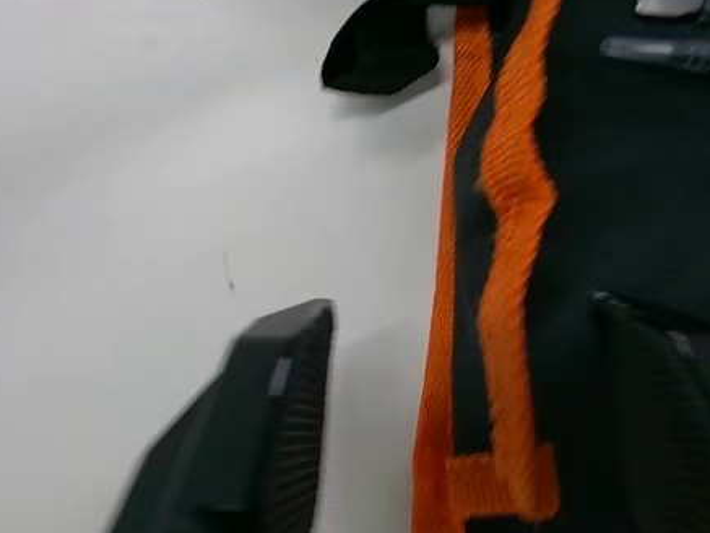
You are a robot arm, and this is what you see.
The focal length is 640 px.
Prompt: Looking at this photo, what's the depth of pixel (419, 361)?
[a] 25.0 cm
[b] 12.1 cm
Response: b

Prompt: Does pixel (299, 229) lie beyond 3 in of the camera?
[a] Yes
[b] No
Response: a

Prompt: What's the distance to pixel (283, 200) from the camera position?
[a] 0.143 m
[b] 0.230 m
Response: a

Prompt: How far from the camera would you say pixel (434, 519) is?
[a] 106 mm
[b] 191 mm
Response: a

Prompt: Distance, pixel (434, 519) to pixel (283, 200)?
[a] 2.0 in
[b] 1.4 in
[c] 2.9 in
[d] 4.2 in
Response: c

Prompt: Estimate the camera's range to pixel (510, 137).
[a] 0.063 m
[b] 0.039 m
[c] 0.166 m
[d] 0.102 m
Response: d

